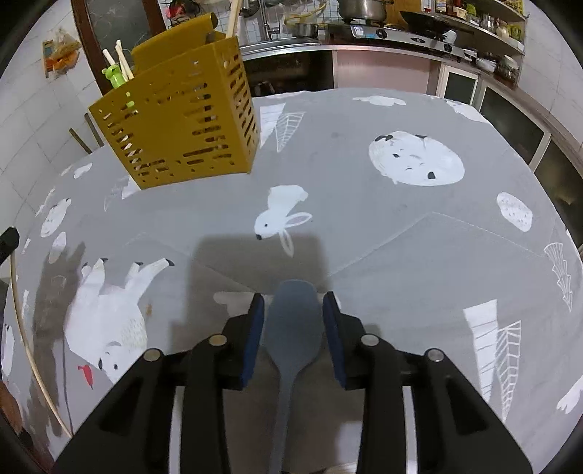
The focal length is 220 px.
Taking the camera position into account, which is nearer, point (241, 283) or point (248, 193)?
point (241, 283)

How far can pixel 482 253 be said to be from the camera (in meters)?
0.131

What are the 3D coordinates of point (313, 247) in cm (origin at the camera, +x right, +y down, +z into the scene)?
(1.5, 0.5, 15.4)

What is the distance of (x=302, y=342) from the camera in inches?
4.74

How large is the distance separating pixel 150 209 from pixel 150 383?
0.198 meters

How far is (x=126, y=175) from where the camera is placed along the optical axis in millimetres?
246

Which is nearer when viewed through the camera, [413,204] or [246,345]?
[246,345]

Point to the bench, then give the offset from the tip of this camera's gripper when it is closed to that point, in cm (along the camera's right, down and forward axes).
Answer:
[382,236], offset (6.3, -3.8, 2.2)

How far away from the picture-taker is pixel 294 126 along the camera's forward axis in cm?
23.9

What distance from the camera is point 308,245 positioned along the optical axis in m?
0.155

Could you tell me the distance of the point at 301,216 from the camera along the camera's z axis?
16.8 cm

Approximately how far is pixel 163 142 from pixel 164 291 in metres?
0.138

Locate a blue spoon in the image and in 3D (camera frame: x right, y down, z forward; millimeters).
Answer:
(292, 332), at (0, 54, 124)

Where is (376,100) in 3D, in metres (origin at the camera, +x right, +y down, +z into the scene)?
(0.120, -0.199, 0.261)

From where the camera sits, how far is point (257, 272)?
0.488ft

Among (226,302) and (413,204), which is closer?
(226,302)

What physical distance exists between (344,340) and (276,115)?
27.0 cm

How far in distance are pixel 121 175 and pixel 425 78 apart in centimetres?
131.1

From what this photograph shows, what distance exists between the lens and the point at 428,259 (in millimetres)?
137
